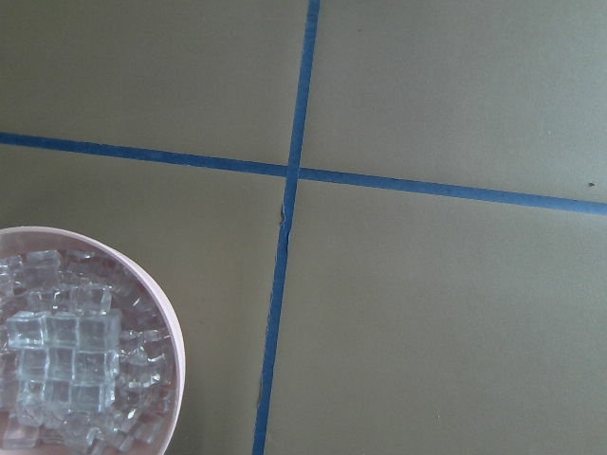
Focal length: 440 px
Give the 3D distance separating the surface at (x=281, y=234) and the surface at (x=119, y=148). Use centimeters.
16.3

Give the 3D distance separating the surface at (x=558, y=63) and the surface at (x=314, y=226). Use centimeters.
26.0

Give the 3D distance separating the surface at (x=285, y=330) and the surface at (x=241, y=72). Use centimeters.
23.1

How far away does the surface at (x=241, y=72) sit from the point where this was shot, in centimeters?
38.9

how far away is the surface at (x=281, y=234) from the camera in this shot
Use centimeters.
38.6

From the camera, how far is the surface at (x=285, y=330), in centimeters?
38.3

